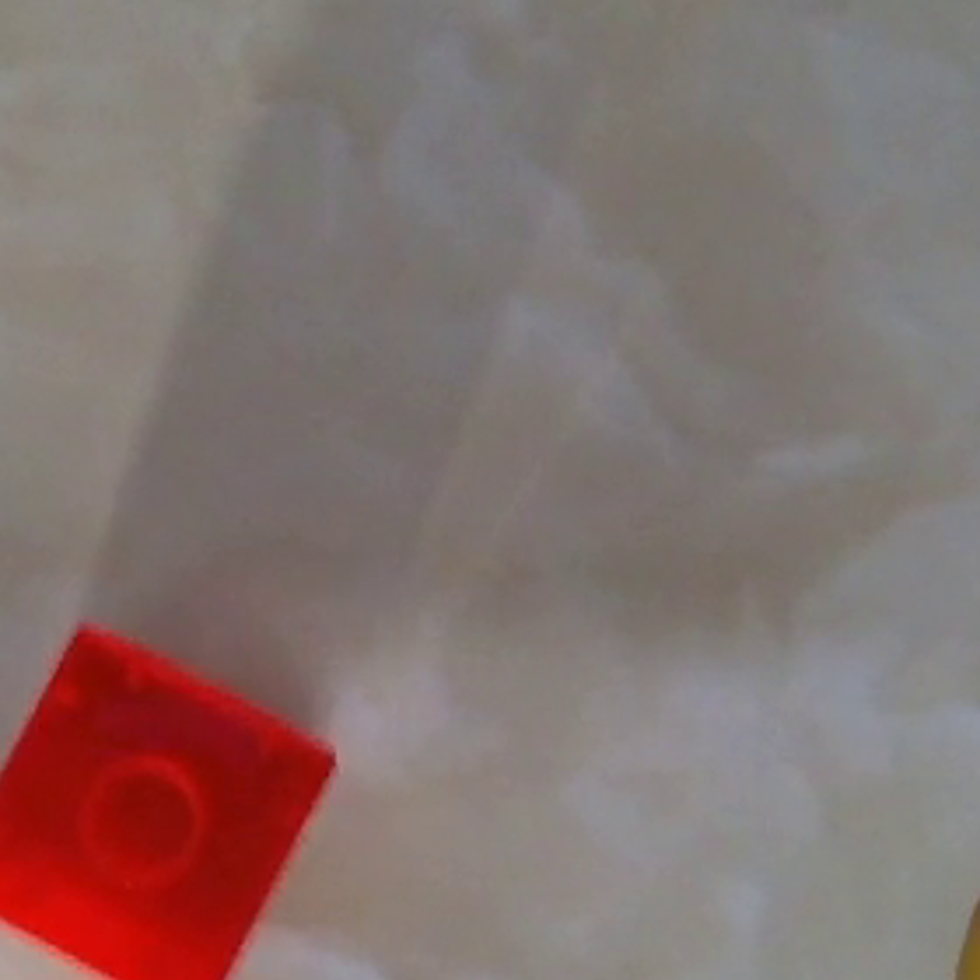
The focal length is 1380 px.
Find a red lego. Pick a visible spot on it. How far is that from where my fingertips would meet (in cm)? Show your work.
Where the fingertips would meet: at (373, 955), depth ≈ 9.4 cm
Red lego: at (141, 824), depth ≈ 14.7 cm
Ahead = object depth − fingertip depth = 14.7 − 9.4 = 5.3 cm
Right of the fingertips ≈ -2.4 cm
Down from the fingertips ≈ 0.5 cm
Straight-line distance = √(ahead² + right² + down²) = √(5.3² + (-2.4)² + 0.5²) = 5.8 cm
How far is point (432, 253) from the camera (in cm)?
17.8
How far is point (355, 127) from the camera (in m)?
0.18
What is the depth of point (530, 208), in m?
0.18
